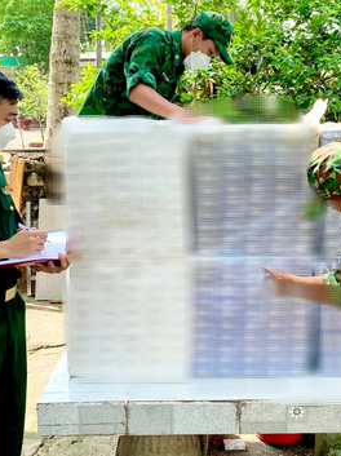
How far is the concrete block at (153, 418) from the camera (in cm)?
201.6
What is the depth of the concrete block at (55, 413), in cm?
200.6
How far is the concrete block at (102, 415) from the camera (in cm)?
200.8
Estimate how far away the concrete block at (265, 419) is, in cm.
203.3
